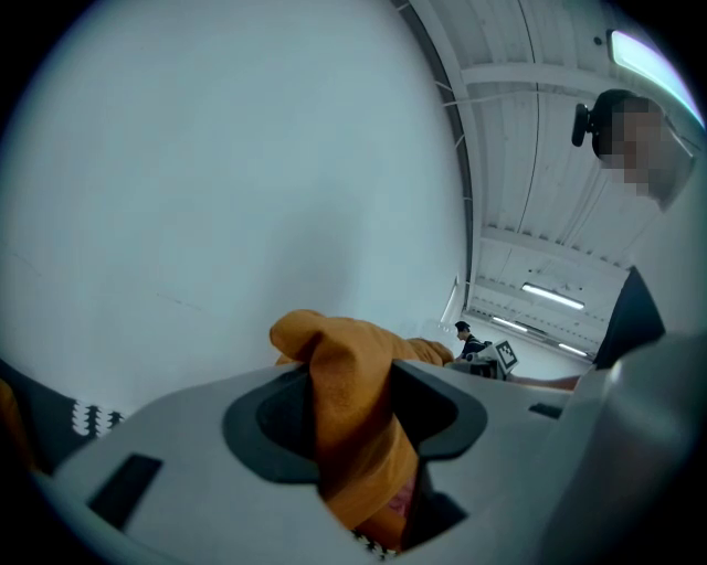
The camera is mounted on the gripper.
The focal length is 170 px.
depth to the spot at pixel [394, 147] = 0.55 metres
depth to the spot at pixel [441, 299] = 1.82 metres
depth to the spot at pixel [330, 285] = 0.52 metres
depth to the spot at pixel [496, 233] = 1.78 metres
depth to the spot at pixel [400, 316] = 1.01 metres
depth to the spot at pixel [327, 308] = 0.54 metres
